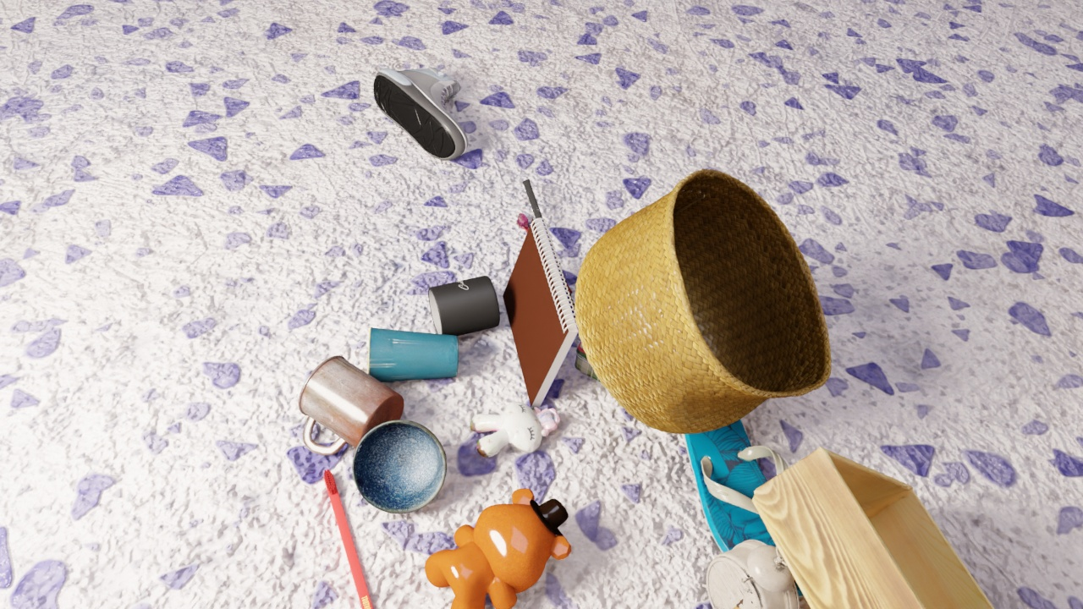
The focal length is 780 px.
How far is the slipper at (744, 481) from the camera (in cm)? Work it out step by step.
Opposite edges: (737, 420), (770, 544)
Actual size parallel to the image plane: about 16.2 cm
Size in pixels = sqrt((770 - 737)^2 + (544 - 420)^2) = 128 px
Depth = focal length * actual size / size in pixels = 780 * 16.2 / 128 = 98.7 cm
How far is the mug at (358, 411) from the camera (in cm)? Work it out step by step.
Opposite edges: (299, 405), (404, 405)
Actual size parallel to the image plane: about 13.6 cm
Size in pixels = 404 - 299 = 105 px
Depth = focal length * actual size / size in pixels = 780 * 13.6 / 105 = 101.0 cm
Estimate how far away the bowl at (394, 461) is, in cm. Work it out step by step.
Opposite edges: (353, 466), (446, 466)
Actual size parallel to the image plane: about 11.6 cm
Size in pixels = 446 - 353 = 93 px
Depth = focal length * actual size / size in pixels = 780 * 11.6 / 93 = 97.3 cm
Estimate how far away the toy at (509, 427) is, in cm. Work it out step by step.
Opposite edges: (471, 428), (560, 418)
Actual size parallel to the image plane: about 11.9 cm
Size in pixels = sqrt((560 - 471)^2 + (428 - 418)^2) = 90 px
Depth = focal length * actual size / size in pixels = 780 * 11.9 / 90 = 103.1 cm
